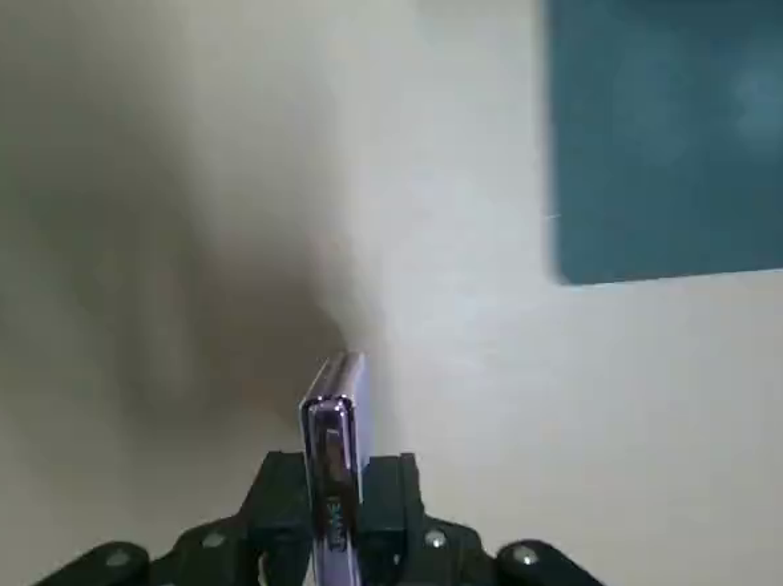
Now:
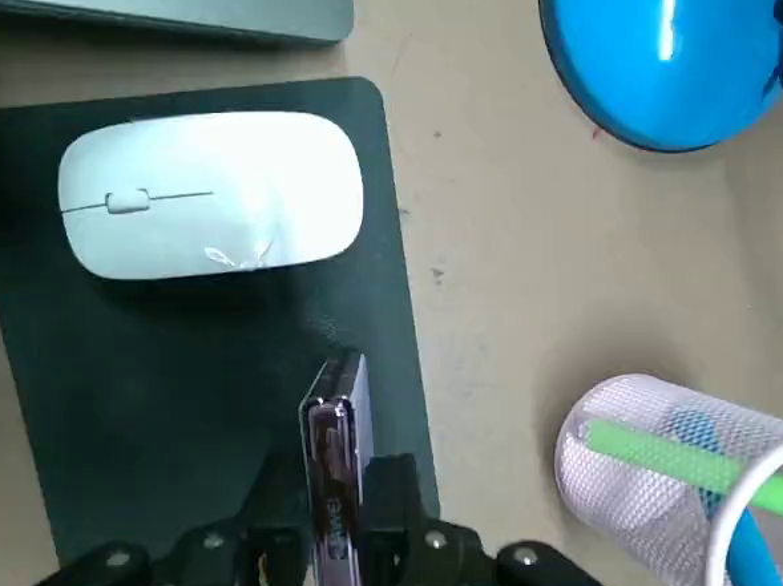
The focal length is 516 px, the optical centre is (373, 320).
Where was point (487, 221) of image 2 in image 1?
out of view
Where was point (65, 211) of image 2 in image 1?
out of view
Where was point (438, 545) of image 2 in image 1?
on the gripper
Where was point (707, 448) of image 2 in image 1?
out of view
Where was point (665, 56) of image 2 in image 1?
out of view
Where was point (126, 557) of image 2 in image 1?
on the gripper
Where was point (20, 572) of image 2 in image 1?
[552, 233]
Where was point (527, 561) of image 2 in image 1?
on the gripper
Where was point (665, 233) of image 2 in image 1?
out of view
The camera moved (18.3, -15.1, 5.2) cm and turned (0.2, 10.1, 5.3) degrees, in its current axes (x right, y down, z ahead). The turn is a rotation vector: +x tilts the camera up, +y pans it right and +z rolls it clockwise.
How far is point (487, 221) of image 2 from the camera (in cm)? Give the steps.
Match in image 1: out of view, so can't triangulate
Estimated depth ≈ 23.4 cm
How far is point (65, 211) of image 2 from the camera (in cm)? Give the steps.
Match in image 1: out of view, so can't triangulate
Estimated depth ≈ 18.5 cm
